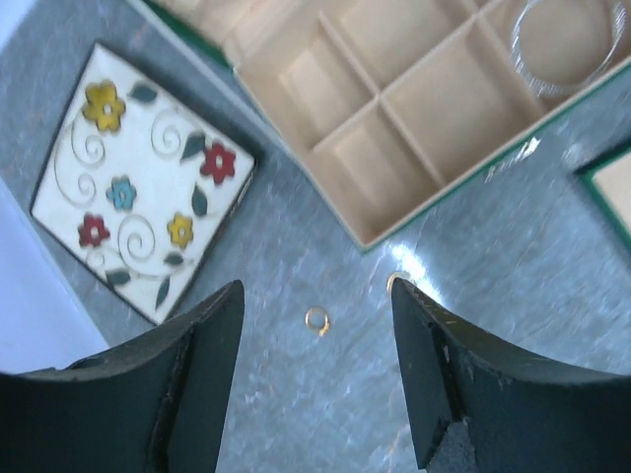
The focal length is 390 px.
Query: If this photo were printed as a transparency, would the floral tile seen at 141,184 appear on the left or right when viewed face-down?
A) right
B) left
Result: A) right
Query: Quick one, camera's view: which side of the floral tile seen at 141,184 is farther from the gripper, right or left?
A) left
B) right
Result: A) left
